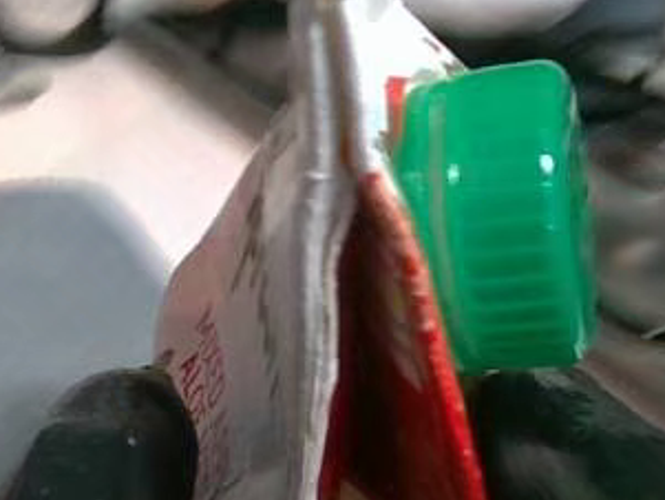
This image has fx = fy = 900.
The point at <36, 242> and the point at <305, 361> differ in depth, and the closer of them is the point at <305, 361>.
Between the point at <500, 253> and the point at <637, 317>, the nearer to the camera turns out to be the point at <500, 253>.
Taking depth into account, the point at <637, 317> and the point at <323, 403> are twenty-four centimetres apart.
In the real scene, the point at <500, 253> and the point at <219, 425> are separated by three centimetres, point to point.
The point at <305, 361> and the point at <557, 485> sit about two centimetres from each other.
